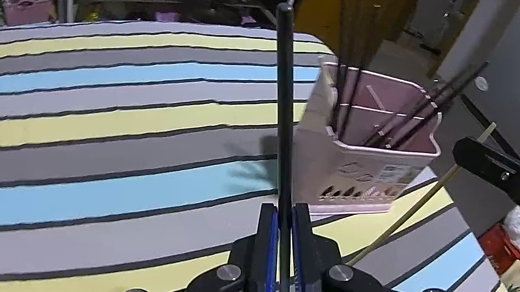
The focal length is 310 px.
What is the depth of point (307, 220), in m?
0.105
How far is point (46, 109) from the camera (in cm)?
30.3
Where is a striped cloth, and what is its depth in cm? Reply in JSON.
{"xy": [94, 161], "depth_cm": 28.8}
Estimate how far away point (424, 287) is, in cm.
30.8
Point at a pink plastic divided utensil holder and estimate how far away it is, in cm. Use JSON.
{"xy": [338, 176], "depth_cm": 30.8}
